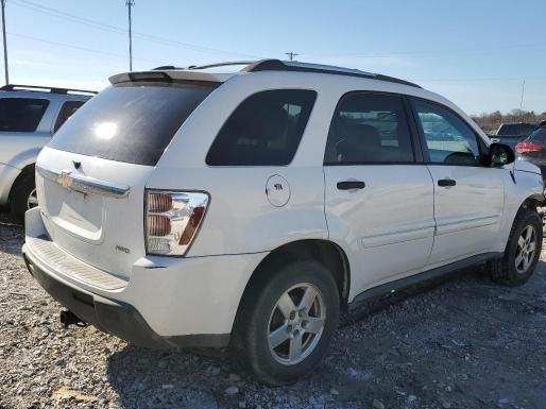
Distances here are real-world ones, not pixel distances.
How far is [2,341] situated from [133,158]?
1830mm

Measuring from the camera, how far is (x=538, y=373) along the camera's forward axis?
3586mm

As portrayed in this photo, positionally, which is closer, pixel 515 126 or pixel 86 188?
pixel 86 188

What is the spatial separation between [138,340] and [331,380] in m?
1.30

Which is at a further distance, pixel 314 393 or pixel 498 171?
pixel 498 171

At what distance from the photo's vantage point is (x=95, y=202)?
9.73ft

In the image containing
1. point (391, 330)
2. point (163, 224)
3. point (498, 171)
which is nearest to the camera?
point (163, 224)

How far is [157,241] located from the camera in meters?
2.68

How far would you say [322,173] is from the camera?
325cm

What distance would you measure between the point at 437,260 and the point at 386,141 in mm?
1138

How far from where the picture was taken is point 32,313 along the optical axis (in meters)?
4.19

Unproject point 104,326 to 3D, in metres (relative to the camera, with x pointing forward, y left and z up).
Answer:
(2.83, 0.87, -0.63)

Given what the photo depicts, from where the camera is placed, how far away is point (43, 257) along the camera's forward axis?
331 cm

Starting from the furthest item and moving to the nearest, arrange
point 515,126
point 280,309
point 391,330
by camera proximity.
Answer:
point 515,126 → point 391,330 → point 280,309

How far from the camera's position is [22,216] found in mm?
7002

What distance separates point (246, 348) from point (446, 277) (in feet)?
9.26

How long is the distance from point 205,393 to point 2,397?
1.12 m

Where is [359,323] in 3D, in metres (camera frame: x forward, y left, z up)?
(4.28, -0.68, -0.93)

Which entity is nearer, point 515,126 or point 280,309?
point 280,309

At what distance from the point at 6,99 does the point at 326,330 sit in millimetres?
5753

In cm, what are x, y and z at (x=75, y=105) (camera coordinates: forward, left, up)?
(785, 280, 140)

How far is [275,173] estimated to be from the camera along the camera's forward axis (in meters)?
3.02

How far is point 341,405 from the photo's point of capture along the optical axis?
3.12 meters
